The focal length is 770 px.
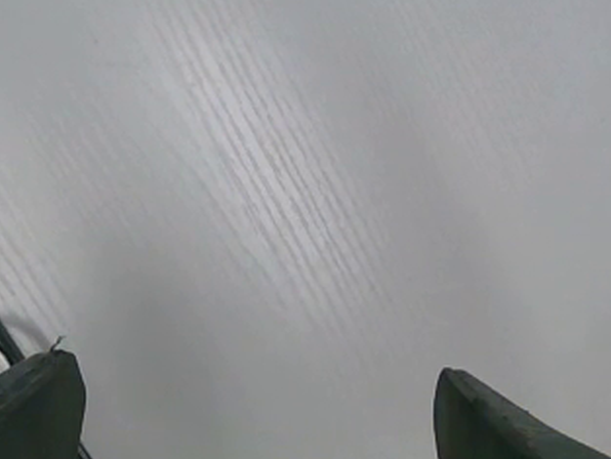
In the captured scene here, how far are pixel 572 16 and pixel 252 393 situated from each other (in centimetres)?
20.9

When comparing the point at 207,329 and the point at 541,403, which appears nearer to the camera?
the point at 207,329

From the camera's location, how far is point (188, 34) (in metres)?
0.301

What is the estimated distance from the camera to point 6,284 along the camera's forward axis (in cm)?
28.8

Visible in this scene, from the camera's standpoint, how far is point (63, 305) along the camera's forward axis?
0.293 m

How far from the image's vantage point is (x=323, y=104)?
0.313 meters

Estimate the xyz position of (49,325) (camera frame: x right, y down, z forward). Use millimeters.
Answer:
(-100, 37, 292)

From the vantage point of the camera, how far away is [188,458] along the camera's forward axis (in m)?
0.305

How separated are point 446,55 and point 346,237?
0.280 ft

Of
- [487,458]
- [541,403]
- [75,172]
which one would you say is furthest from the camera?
[541,403]

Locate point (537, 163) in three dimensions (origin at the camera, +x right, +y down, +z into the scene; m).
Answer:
(0.099, -0.028, 0.334)

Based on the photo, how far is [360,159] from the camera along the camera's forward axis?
0.317 metres

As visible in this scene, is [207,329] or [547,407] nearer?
[207,329]

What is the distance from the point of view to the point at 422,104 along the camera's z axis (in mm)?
322

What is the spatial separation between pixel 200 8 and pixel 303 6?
41mm

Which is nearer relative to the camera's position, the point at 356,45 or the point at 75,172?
the point at 75,172

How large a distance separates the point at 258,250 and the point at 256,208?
0.056 feet

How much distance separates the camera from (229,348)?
0.307 meters

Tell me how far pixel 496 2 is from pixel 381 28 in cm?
5.1

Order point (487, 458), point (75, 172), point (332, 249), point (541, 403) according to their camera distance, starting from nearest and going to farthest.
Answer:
point (487, 458) < point (75, 172) < point (332, 249) < point (541, 403)

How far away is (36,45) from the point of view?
0.950 feet

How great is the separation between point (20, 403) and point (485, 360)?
0.252 metres

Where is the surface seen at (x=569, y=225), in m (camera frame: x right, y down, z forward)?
(0.115, -0.001, 0.338)
